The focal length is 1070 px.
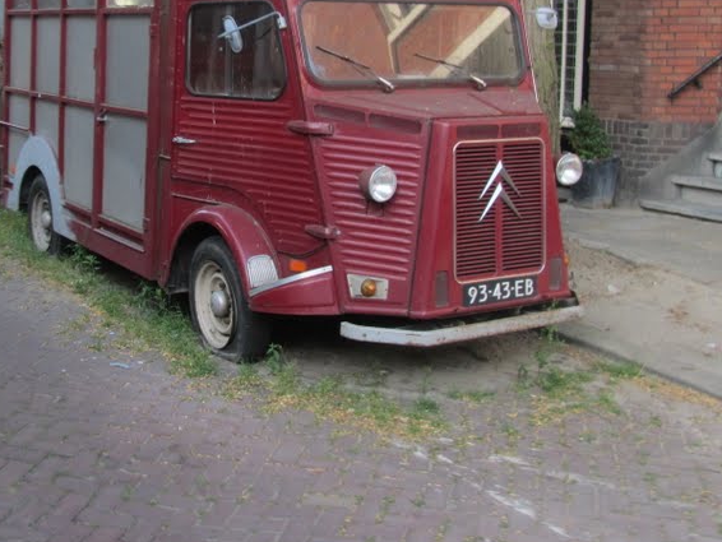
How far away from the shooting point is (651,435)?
5.53m

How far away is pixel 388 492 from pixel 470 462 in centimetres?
54

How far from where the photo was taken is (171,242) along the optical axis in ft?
22.0

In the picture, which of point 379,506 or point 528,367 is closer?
point 379,506

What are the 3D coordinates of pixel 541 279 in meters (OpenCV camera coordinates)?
(0.99, 0.04, 6.11)

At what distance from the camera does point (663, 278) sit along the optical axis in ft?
26.9

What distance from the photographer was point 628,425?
18.5 feet

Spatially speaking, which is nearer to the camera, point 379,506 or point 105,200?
point 379,506

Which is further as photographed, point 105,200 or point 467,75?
point 105,200

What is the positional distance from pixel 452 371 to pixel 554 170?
1325 millimetres

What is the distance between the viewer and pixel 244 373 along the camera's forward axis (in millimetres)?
6077

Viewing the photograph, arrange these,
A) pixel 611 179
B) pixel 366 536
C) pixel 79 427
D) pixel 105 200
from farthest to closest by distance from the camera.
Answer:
pixel 611 179, pixel 105 200, pixel 79 427, pixel 366 536

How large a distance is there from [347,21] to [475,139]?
1.02 meters

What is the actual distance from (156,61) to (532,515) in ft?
12.2

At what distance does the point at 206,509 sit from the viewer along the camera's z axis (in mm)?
4441

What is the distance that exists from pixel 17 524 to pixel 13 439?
3.03 ft

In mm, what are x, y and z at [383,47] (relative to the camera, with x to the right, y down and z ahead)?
(127, -1260, 6023)

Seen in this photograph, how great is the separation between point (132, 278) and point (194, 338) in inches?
73.4

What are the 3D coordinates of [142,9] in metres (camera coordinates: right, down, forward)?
(-1.43, -1.71, 6.82)

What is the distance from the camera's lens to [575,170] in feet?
21.1

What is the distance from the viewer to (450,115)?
5640mm

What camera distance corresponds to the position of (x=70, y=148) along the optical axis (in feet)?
26.7

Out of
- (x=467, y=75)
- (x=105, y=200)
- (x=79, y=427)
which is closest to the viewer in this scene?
(x=79, y=427)
